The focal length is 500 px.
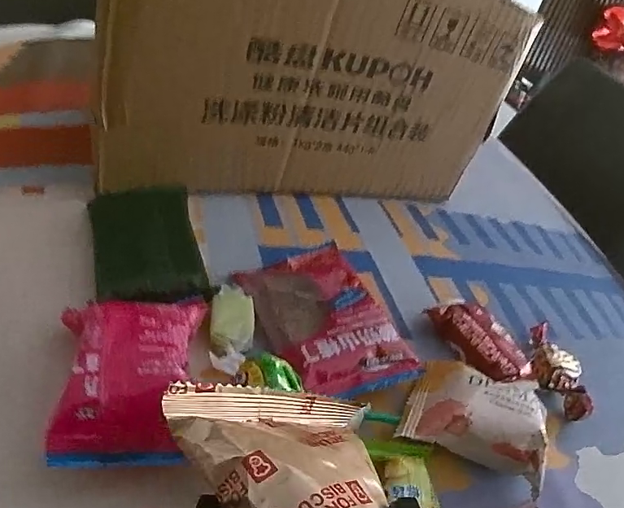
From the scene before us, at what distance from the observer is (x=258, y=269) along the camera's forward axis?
22.3 cm

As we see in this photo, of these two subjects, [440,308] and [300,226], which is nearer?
[440,308]

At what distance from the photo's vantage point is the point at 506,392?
0.571 feet

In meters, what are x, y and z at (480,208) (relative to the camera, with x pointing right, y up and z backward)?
(0.124, 0.039, -0.361)

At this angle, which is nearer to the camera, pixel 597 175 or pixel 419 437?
pixel 419 437

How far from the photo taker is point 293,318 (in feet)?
0.65

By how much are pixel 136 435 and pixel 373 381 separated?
92mm

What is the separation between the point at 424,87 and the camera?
0.27 metres

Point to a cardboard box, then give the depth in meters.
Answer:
(304, 72), 0.242 meters

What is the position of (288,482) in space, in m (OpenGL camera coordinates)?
(-0.005, -0.050, -0.102)

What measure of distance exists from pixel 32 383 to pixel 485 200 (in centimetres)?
33.0

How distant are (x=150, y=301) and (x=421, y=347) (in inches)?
4.76

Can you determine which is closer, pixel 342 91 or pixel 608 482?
pixel 608 482

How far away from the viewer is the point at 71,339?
177 mm

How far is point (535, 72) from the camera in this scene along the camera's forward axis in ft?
7.79

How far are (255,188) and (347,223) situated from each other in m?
0.06

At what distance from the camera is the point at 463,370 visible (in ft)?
0.61

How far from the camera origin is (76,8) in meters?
0.63
